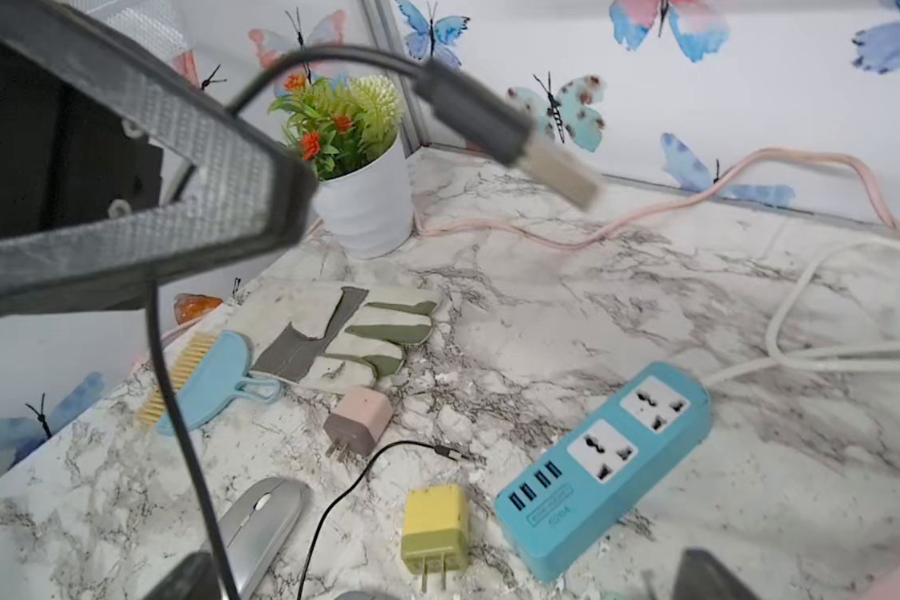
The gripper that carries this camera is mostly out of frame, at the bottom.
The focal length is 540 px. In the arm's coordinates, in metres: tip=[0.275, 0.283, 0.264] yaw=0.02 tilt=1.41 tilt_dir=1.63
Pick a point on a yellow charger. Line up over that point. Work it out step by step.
Yellow charger: pixel (434, 525)
Spot straight below the gripper: below the picture
Gap right in the picture ≈ -0.062 m
Gap up in the picture ≈ 0.148 m
Picture right, in the arm's axes = (cos(yaw), sin(yaw)) = (cos(0.02), sin(0.02)) = (1.000, 0.020)
Picture up, in the arm's axes = (-sin(yaw), cos(yaw)) = (-0.020, 1.000)
Move = gap right * picture right + gap up * picture up = -0.062 * (1.000, 0.020) + 0.148 * (-0.020, 1.000) = (-0.065, 0.147) m
New position = tip + move = (0.275, 0.283) + (-0.065, 0.147) = (0.210, 0.430) m
Length of the move = sqrt((-0.065)^2 + 0.147^2) = 0.161 m
Already lined up (within 0.02 m)? 0.161 >= 0.02, so no
